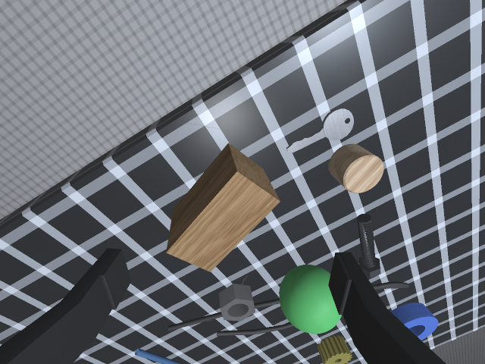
Q: Figure out whether the ball lies left or right of the hand. Answer in JSON.
A: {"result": "right"}
Q: How much reach is still needed along the approach axis to get level with the cylinder in cm? Round it. Answer in JSON.
A: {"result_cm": 7}
Q: How far must the jaws travel forward to reach the level of the bolt in cm? Round it. Answer in JSON.
A: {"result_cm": 9}
Q: Move the end effector until it points at the gear — how far in each direction, sideways and vertical in cm? Round it. Answer in JSON. Positive means right and up.
A: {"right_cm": 12, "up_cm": -24}
Q: Which one is less far from the gripper tips: the block or the key? Answer in JSON.
A: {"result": "block"}
